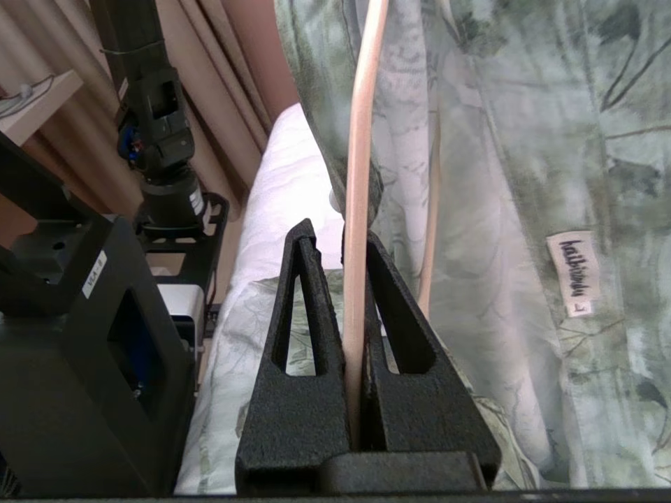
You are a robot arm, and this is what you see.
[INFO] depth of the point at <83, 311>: 295 mm.
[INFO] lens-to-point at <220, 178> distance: 1743 mm.
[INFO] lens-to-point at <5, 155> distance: 289 mm.
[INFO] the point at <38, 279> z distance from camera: 269 mm.
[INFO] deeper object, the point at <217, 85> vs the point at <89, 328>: The point at <217, 85>.
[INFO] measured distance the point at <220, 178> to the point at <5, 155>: 1489 mm.
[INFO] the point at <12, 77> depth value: 1455 mm.
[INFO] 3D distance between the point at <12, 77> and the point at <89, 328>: 1631 mm.
